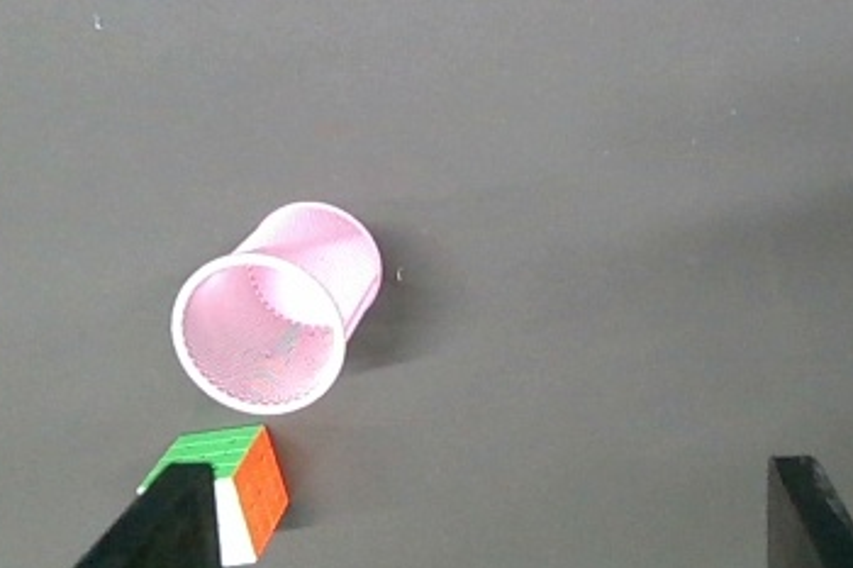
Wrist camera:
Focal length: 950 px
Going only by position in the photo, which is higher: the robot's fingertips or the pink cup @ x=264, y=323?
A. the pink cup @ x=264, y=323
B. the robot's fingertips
A.
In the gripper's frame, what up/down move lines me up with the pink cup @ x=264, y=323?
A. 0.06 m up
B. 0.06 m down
B.
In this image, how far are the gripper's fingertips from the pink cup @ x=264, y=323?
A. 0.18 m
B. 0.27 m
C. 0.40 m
C.
